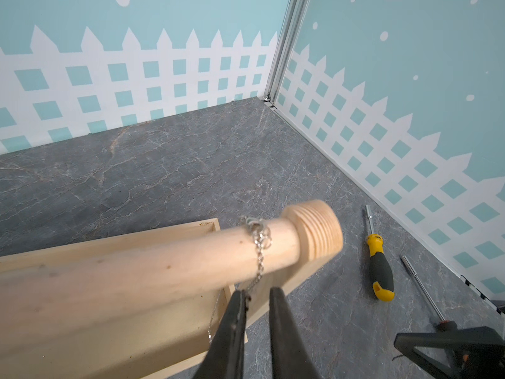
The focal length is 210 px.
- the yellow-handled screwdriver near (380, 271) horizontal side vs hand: right
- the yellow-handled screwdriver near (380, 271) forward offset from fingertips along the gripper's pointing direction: 18.4 centimetres
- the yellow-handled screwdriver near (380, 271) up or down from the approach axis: down
